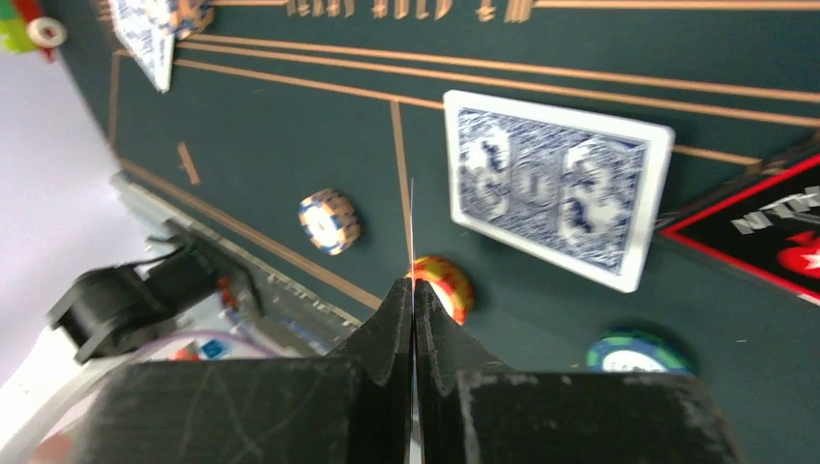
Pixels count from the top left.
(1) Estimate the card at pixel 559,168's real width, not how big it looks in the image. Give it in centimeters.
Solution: 8.6 centimeters
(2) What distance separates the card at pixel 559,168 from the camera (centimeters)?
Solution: 15.3 centimeters
